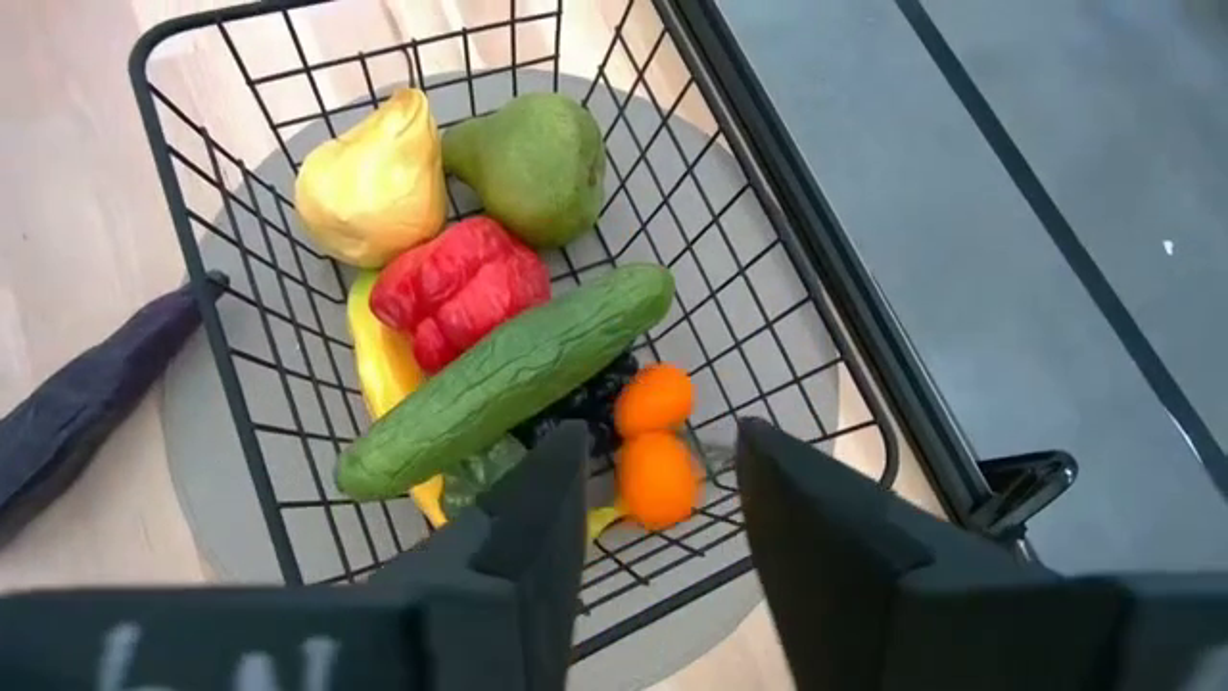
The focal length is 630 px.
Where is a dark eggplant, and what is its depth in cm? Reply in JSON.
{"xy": [62, 423], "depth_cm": 27.9}
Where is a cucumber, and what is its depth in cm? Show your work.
Position in the image: (551, 346)
Endpoints: (341, 491), (666, 269)
Span in pixels = sqrt((666 - 341)^2 + (491 - 269)^2) = 394 px
True span: about 15.3 cm
Distance = focal length * true span / span in pixels = 630 * 15.3 / 394 = 24.5 cm
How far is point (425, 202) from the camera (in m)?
0.296
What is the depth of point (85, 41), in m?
0.370
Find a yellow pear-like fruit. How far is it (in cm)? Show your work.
Position in the image: (369, 185)
Endpoints: (311, 237), (439, 146)
Span in pixels = sqrt((439 - 311)^2 + (237 - 146)^2) = 157 px
True span: about 7.5 cm
Distance = focal length * true span / span in pixels = 630 * 7.5 / 157 = 30.1 cm
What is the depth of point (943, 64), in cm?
164.5
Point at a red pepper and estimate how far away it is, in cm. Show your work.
Position in the image: (471, 277)
Endpoints: (396, 327), (523, 245)
Span in pixels = sqrt((523 - 396)^2 + (327 - 245)^2) = 151 px
True span: about 6.7 cm
Distance = focal length * true span / span in pixels = 630 * 6.7 / 151 = 28.0 cm
